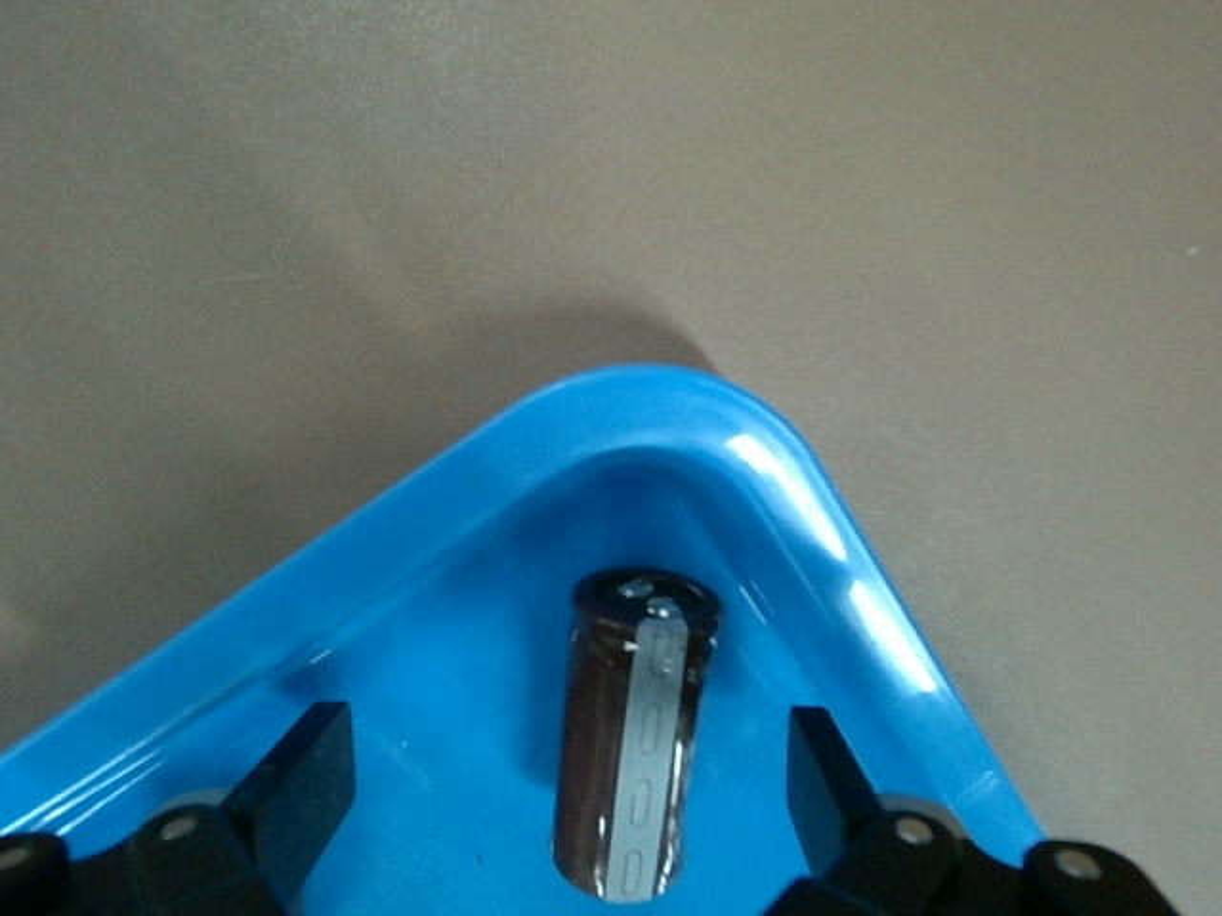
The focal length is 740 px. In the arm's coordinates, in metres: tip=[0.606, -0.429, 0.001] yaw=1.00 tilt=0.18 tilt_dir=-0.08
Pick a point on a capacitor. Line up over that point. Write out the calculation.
Capacitor: at (636, 737)
Where the gripper would land: (570, 745)
Error right in the image ≈ 0.012 m
Error up in the image ≈ 0.018 m
Image right, in the arm's axes = (cos(yaw), sin(yaw)) = (cos(1.00), sin(1.00)) = (0.540, 0.841)
Image up, in the arm's axes = (-sin(yaw), cos(yaw)) = (-0.841, 0.540)
Move = error right × image right + error up × image up = 0.012 × (0.540, 0.841) + 0.018 × (-0.841, 0.540) = (-0.009, 0.020) m
New position = tip + move = (0.606, -0.429) + (-0.009, 0.020) = (0.597, -0.409) m
Length of the move = √((-0.009)² + 0.020²) = 0.022 m
Lined up already (within 0.02 m)? 0.022 ≥ 0.02, so no
